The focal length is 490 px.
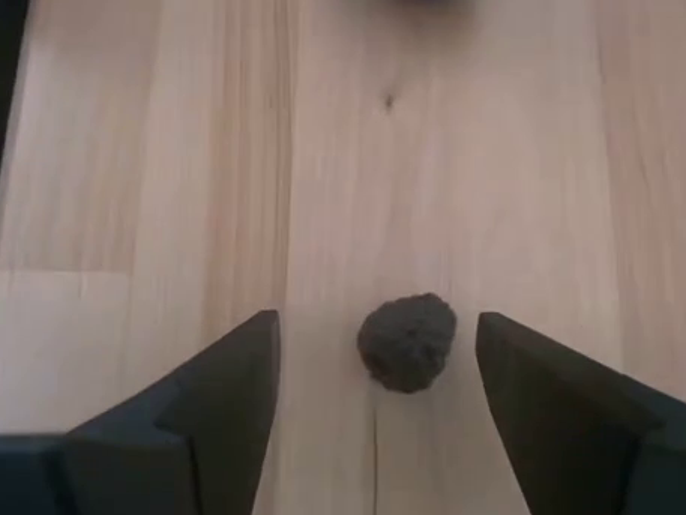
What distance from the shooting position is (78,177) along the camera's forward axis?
0.496 feet

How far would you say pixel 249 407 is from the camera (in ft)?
0.252

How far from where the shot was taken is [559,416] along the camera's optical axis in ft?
0.267

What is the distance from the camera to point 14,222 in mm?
150

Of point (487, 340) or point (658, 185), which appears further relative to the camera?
point (658, 185)

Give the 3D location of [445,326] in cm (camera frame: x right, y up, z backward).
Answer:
(2.5, -1.7, -12.1)

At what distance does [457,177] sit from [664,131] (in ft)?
0.206

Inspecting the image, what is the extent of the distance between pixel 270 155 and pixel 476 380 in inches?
3.48

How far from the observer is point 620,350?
0.133 metres

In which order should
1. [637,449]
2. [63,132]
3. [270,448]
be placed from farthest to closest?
1. [63,132]
2. [270,448]
3. [637,449]

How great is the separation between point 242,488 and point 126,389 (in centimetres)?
7.9

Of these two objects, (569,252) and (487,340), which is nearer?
(487,340)

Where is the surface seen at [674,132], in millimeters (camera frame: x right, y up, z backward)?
(98, 37, -143)

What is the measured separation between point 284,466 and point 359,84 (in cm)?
11.4

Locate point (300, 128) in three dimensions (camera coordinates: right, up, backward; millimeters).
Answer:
(-13, 40, -150)

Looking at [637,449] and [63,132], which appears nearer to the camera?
[637,449]

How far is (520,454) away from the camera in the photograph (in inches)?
3.78

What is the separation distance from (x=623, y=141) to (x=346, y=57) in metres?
0.087

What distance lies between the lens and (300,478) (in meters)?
0.131

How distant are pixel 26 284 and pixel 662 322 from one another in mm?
184

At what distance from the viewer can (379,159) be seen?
0.481 ft

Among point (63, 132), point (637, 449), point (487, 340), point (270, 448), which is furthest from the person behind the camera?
point (63, 132)

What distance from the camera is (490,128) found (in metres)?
0.147
